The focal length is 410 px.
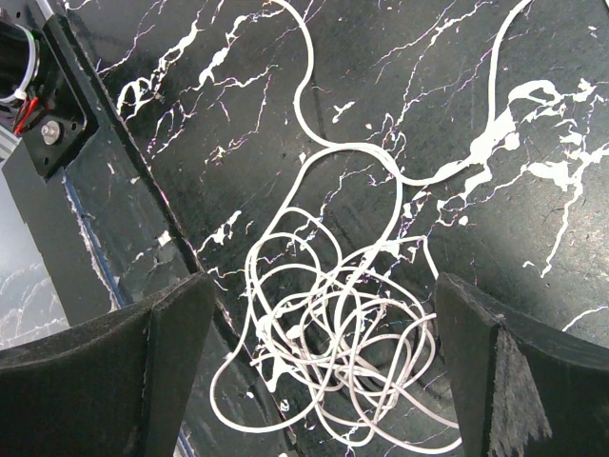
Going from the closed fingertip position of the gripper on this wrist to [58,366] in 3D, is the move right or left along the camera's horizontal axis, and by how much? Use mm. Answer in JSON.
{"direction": "left", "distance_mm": 47}

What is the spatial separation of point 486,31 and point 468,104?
0.121 ft

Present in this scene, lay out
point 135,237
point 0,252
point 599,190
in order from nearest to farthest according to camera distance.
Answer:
point 599,190, point 135,237, point 0,252

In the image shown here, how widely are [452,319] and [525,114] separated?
11.7cm

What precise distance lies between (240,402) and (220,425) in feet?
0.070

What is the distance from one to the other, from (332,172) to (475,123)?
0.080m

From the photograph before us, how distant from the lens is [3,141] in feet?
1.300

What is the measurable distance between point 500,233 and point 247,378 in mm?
166

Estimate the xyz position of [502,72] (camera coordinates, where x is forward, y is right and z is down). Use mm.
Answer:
(191, 96, -75)

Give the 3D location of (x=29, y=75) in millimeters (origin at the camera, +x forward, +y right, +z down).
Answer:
(355, -221, -124)

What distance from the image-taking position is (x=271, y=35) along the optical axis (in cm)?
26.0

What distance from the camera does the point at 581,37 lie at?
0.576 ft

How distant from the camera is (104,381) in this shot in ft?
0.278

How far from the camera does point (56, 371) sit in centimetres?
7.2

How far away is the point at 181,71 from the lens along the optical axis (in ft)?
0.968

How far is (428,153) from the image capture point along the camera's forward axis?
20.6cm

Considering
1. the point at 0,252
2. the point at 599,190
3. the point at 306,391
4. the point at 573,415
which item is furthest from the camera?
the point at 0,252

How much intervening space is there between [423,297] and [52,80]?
345mm

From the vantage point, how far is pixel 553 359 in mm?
66

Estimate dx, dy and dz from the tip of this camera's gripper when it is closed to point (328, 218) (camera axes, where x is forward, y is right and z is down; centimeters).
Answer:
(8.1, 0.8, -2.5)

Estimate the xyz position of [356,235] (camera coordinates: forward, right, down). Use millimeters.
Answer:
(222, 29, 4)

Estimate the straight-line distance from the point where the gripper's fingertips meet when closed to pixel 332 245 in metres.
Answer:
0.080

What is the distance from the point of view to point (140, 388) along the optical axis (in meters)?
0.099

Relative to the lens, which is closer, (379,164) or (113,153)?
(379,164)

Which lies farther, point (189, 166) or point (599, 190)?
point (189, 166)

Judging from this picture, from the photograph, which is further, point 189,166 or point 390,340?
point 189,166

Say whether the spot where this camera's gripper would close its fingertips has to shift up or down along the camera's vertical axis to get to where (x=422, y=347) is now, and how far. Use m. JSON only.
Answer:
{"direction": "down", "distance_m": 0.040}
